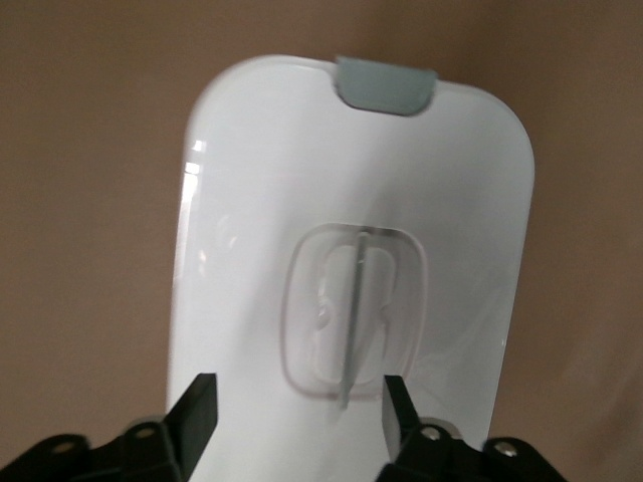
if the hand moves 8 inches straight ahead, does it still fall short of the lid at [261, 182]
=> No
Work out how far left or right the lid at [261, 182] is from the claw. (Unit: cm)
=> left: 3.4
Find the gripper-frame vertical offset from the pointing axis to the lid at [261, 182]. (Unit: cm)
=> up: 9.7
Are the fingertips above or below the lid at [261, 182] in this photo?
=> Below
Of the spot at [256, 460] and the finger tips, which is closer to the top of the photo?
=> The finger tips
